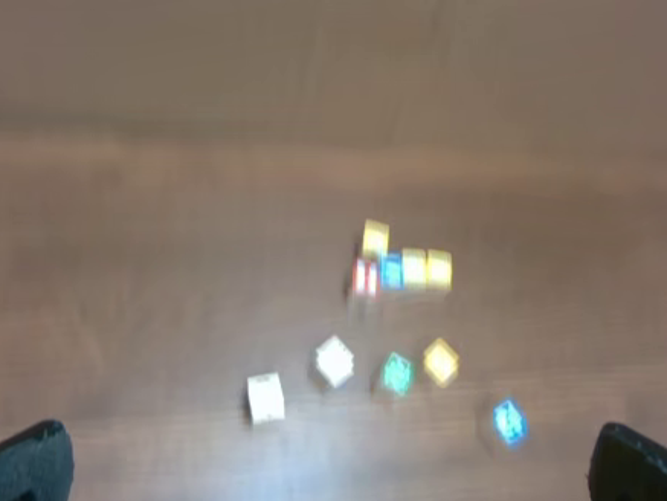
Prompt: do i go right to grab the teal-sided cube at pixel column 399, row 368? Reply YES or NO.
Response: YES

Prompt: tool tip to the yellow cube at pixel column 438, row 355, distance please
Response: Looks like 450 millimeters.

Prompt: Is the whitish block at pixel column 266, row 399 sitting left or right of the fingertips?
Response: Should be left.

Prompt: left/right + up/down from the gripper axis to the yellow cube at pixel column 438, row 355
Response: To center the yellow cube at pixel column 438, row 355 on the tool axis, the gripper moves 122 millimeters to the right and 237 millimeters down.

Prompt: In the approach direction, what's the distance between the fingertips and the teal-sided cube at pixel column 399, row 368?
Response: Looks like 341 millimeters.

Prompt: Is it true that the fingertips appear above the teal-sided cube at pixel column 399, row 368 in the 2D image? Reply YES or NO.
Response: NO.

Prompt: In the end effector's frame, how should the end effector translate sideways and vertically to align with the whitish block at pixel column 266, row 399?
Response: To line the gripper up with the whitish block at pixel column 266, row 399 in its own frame, it should move 53 millimeters to the left and 236 millimeters down.

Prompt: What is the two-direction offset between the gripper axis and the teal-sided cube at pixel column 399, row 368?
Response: Move 77 millimeters to the right and 238 millimeters down.

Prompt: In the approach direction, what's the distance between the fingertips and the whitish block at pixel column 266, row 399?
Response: 292 millimeters along the approach axis.

